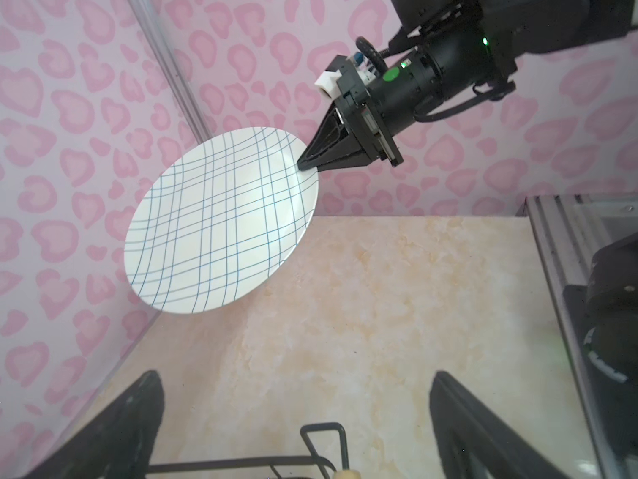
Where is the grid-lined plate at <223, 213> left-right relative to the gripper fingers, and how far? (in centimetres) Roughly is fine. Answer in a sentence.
To be in line with the grid-lined plate at <223, 213>, the fingertips should slide 8 centimetres to the left.

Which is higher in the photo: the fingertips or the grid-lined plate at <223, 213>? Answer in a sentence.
In the photo, the grid-lined plate at <223, 213> appears higher than the fingertips.

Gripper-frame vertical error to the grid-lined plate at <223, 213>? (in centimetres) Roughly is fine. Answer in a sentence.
For the arm to point straight at the grid-lined plate at <223, 213>, its up/down shift in gripper coordinates is 5 centimetres down.

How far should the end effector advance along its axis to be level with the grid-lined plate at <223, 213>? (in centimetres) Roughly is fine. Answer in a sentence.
The remaining forward travel before the fingers are even with the grid-lined plate at <223, 213> is 24 centimetres.

